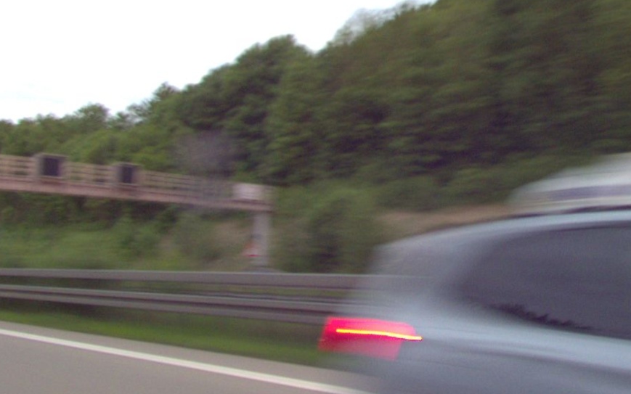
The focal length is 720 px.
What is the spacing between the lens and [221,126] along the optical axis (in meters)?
82.9

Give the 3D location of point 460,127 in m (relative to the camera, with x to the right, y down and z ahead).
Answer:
(13.03, -6.10, 64.02)

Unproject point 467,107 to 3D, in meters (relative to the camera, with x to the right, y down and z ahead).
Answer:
(11.51, -6.59, 54.28)

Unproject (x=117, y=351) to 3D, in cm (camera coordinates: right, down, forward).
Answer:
(-314, 245, 1219)

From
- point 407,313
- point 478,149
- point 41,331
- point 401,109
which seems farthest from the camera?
point 401,109

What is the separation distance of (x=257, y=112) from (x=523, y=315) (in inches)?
3035

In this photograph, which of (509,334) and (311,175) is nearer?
(509,334)

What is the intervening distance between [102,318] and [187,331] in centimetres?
363

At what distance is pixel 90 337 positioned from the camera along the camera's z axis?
14463mm

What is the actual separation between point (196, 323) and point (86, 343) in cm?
192

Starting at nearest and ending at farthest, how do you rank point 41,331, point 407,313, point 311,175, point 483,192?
point 407,313
point 41,331
point 483,192
point 311,175

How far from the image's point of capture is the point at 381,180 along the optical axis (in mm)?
61461

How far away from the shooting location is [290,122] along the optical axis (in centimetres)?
7130

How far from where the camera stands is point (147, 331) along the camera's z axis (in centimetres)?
1404

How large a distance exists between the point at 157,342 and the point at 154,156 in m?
69.2

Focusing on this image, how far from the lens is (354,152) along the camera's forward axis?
70344 millimetres

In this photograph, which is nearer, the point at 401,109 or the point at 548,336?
the point at 548,336

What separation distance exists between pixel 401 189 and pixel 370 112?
35.0ft

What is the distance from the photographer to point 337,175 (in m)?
67.4

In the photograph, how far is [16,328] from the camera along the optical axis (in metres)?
17.0

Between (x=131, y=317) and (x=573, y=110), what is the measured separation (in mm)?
49300

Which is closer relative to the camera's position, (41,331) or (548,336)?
(548,336)

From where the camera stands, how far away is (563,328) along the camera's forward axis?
3.96 meters
